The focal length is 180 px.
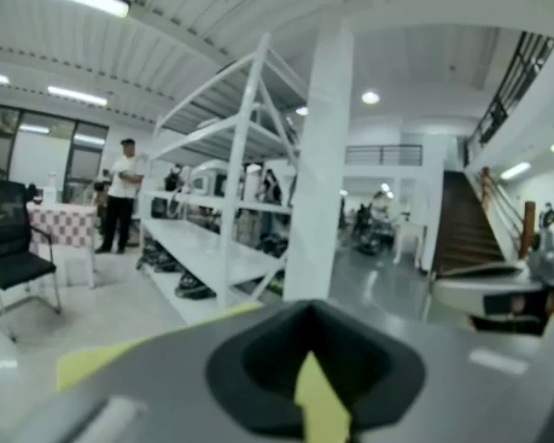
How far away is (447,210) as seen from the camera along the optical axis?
1.853m

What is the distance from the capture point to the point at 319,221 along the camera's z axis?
1.029 metres

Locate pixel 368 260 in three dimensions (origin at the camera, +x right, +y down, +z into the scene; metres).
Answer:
(1.563, 0.691, 2.861)

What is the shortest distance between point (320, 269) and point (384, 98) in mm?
7057

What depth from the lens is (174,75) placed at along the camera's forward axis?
2.284 m

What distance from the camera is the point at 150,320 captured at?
129.9 cm

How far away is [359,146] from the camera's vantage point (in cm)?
619.5

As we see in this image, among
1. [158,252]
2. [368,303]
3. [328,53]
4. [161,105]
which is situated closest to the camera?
[328,53]

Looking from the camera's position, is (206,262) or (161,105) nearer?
(206,262)

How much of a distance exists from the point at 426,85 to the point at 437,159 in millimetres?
4917

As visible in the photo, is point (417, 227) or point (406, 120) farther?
point (406, 120)

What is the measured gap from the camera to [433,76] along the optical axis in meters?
3.382

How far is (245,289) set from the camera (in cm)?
167.4

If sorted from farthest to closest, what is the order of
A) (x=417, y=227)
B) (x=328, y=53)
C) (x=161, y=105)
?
(x=161, y=105) → (x=417, y=227) → (x=328, y=53)

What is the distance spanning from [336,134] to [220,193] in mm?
818

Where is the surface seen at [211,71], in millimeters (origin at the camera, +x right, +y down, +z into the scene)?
(-1055, -2200, 2208)

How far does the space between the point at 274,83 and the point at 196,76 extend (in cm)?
227.6

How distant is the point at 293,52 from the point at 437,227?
2.800 metres

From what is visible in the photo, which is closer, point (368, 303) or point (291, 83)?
point (291, 83)

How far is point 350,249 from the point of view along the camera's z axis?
12.026 ft

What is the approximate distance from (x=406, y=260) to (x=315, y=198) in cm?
302.1

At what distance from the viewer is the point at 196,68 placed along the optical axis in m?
2.125

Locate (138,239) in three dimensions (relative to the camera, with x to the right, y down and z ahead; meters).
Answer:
(-2.760, 0.382, 3.267)
